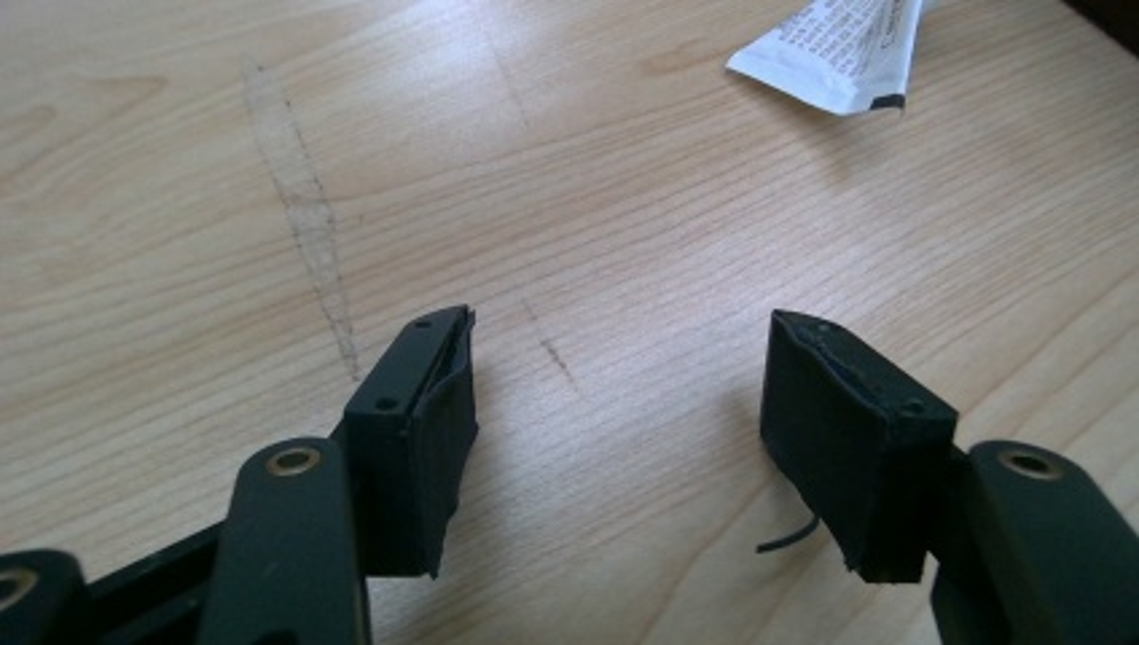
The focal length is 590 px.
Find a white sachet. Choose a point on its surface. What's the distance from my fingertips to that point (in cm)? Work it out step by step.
Where the fingertips would meet: pixel (619, 361), depth ≈ 11.4 cm
White sachet: pixel (836, 47), depth ≈ 14.0 cm
Forward = object depth - fingertip depth = 14.0 - 11.4 = 2.6 cm
Right of the fingertips ≈ 5.5 cm
Down from the fingertips ≈ -7.4 cm
Distance = sqrt(forward^2 + right^2 + down^2) = sqrt(2.6^2 + 5.5^2 + (-7.4)^2) = 9.6 cm
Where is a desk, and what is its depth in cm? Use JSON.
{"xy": [565, 213], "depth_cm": 13.0}
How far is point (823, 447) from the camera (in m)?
0.08
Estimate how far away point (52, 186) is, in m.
0.13
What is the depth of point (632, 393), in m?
0.11
